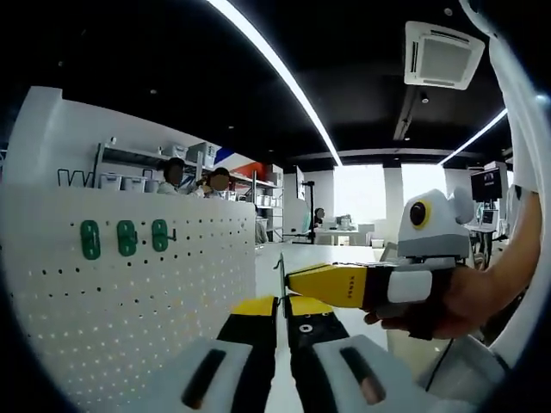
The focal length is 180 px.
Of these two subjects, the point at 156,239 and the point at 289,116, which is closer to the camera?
the point at 156,239

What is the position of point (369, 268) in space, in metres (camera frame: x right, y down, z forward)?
(0.054, 0.035, 0.094)

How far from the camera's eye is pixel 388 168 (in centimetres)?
493.3

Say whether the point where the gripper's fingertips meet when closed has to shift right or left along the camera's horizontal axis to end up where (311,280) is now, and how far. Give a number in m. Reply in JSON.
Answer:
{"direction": "right", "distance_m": 0.023}

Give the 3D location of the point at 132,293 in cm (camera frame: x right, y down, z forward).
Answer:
(-18.7, 10.7, 15.8)

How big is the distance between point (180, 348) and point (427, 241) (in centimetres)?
37.0

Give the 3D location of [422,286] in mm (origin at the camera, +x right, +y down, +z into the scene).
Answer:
(88, 47, 78)

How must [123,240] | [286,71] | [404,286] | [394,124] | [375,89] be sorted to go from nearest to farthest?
1. [404,286]
2. [123,240]
3. [286,71]
4. [375,89]
5. [394,124]

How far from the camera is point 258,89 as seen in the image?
7.627ft

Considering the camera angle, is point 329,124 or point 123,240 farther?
point 329,124

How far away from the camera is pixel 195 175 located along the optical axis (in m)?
2.930

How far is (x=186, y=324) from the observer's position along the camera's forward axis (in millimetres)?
229

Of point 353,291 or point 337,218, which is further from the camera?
point 337,218

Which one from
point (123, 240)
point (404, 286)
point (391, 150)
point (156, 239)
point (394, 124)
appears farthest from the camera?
point (391, 150)

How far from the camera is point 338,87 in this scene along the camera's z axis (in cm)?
234.8

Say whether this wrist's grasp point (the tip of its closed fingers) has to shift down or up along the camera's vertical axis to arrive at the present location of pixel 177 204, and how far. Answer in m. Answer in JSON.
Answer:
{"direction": "up", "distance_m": 0.059}

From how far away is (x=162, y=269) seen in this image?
8.19 inches

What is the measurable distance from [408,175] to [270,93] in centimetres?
492.9

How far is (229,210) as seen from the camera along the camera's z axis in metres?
0.348

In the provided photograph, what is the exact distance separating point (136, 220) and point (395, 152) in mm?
5615

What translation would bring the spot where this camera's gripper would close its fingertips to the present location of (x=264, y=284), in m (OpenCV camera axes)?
(-0.064, 0.311, 0.713)

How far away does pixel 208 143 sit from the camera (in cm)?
309.9

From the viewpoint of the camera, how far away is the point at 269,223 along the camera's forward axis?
4.321 m

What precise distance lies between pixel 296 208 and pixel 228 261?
5172 millimetres

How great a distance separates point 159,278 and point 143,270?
1.16 inches

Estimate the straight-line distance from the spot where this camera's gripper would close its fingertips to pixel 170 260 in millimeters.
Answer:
182

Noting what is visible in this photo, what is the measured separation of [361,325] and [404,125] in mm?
4263
